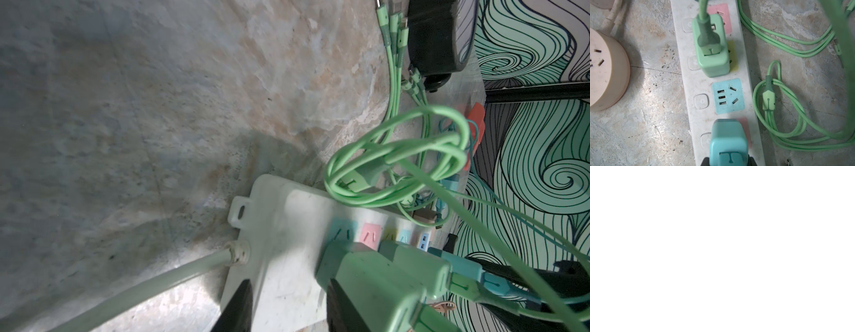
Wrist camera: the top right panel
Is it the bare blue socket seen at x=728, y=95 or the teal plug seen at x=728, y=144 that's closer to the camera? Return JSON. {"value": "teal plug"}
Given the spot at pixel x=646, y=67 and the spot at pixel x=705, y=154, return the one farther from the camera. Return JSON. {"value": "spot at pixel x=646, y=67"}
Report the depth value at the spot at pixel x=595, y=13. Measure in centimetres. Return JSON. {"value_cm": 19.5}
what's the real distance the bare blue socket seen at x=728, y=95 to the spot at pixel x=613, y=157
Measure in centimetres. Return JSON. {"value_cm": 17.9}
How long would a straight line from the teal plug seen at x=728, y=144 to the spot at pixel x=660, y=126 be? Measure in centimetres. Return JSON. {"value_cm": 13.3}
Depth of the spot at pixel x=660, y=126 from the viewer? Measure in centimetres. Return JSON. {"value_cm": 17.5}
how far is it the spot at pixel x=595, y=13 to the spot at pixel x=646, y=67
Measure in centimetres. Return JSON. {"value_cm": 10.4}
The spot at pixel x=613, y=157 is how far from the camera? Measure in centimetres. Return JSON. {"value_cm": 17.5}
